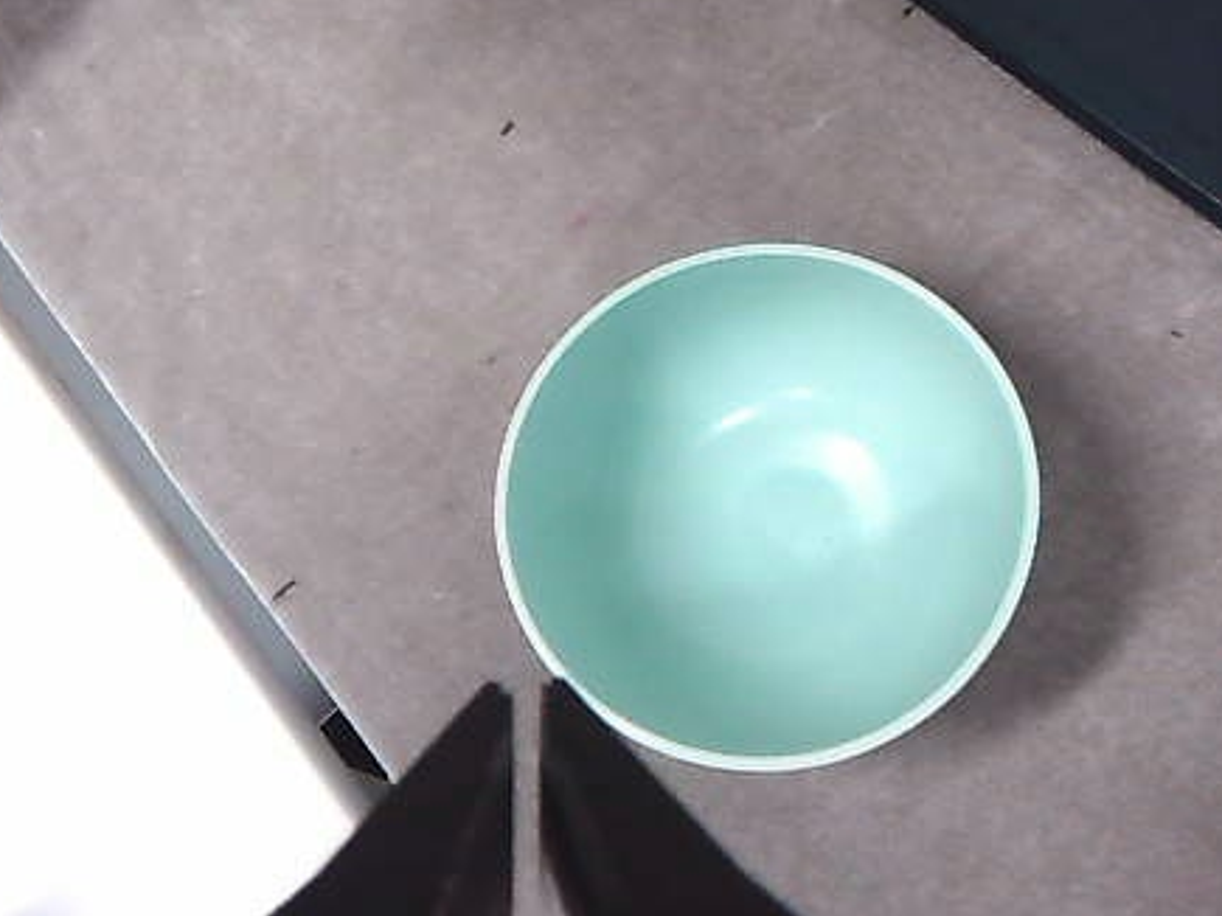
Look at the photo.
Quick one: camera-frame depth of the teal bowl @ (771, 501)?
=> 32.8 cm
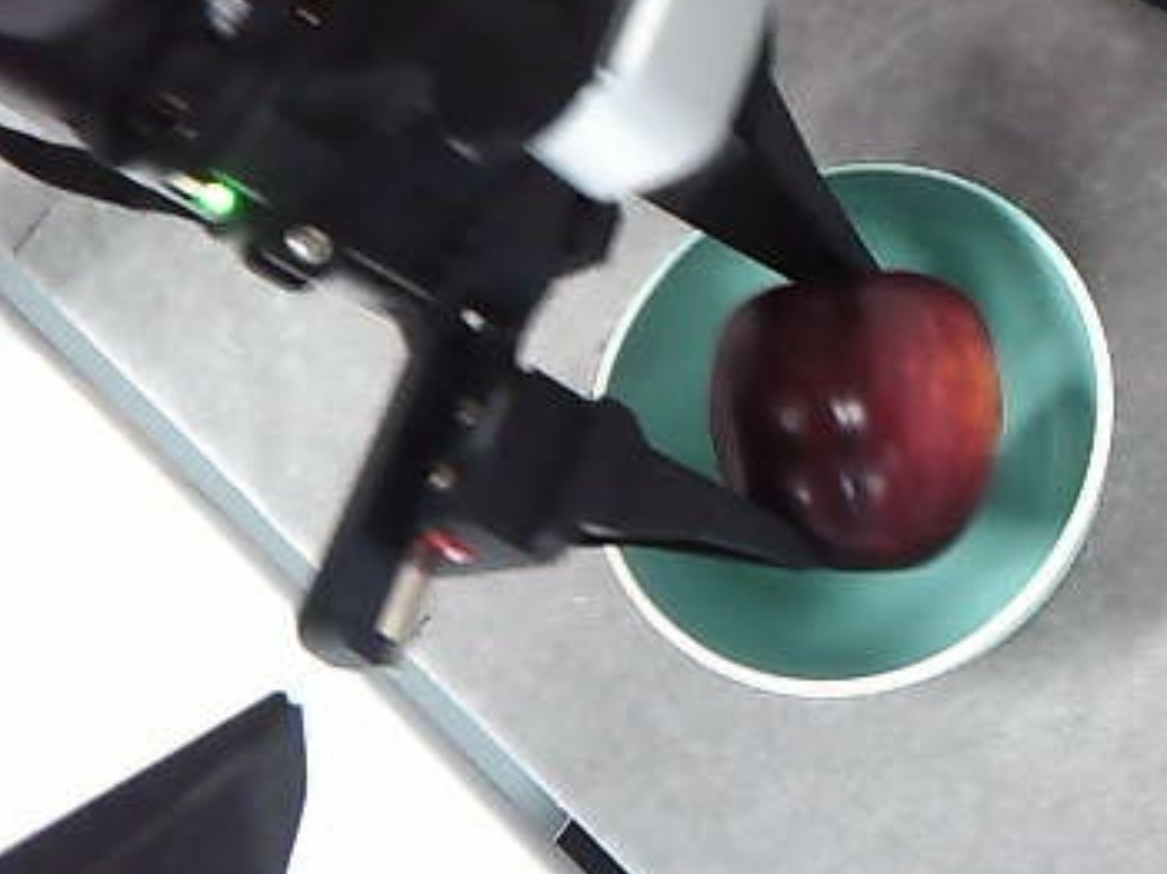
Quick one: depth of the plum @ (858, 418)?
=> 28.0 cm
